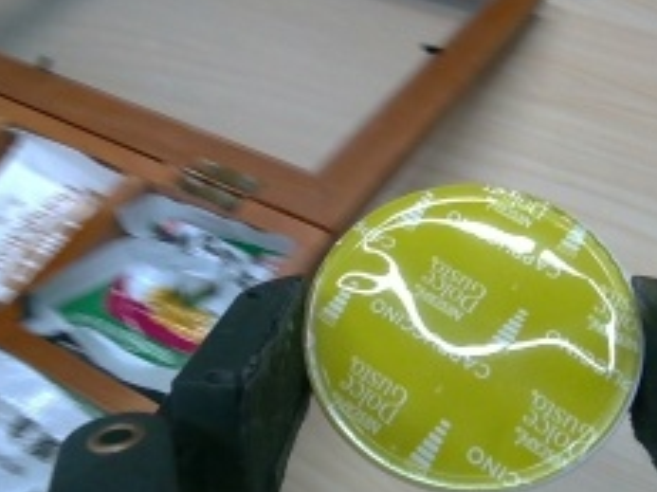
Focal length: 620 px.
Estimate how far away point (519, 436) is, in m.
0.09
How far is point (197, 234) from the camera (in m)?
0.18
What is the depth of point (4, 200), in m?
0.20
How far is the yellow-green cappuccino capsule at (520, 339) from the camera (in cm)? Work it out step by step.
Actual size ≈ 4.9 cm
Opposite edges: (305, 339), (641, 339)
Size in pixels = 641 - 305 = 336 px
Depth = focal length · actual size / size in pixels = 620 · 4.9 / 336 = 9.0 cm
